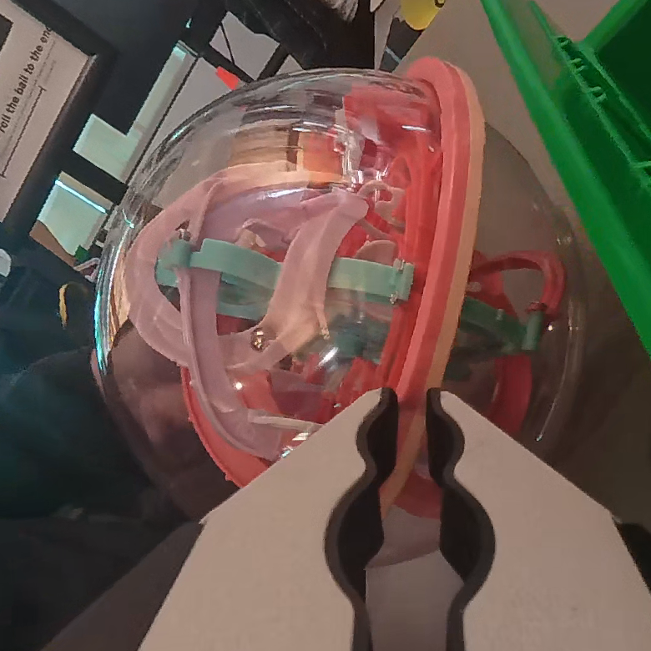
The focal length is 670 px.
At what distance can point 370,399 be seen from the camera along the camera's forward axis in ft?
0.411

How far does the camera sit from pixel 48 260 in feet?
2.724

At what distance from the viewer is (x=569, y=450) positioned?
0.743 ft

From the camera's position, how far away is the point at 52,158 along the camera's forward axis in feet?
2.590

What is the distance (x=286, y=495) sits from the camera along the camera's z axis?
0.321ft

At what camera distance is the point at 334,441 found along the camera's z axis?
0.112 meters

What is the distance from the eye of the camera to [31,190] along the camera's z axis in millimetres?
778

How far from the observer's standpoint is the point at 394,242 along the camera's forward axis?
0.166m

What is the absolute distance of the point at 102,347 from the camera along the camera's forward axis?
7.98 inches
